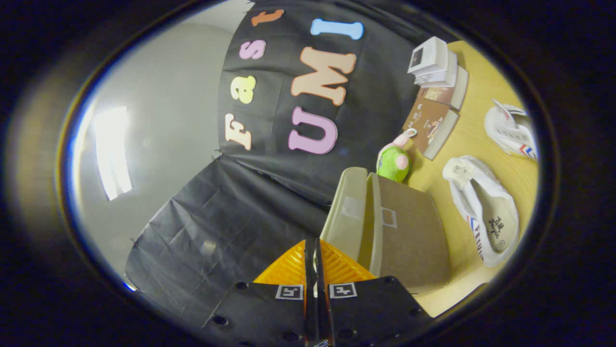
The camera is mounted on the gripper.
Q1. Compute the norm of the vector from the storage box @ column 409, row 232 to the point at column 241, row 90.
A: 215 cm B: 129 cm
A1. B

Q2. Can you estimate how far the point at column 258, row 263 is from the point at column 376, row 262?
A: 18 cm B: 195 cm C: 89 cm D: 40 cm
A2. C

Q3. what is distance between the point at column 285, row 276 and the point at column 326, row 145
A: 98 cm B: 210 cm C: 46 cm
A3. A

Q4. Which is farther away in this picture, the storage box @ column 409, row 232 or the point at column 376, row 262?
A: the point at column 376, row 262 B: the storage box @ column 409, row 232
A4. B

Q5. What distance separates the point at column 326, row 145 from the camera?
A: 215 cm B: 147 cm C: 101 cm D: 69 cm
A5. C

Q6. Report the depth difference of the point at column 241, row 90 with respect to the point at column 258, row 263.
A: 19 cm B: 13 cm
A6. B

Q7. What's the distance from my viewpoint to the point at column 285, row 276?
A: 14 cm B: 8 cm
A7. B

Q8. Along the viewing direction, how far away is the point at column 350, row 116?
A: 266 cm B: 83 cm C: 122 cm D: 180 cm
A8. B

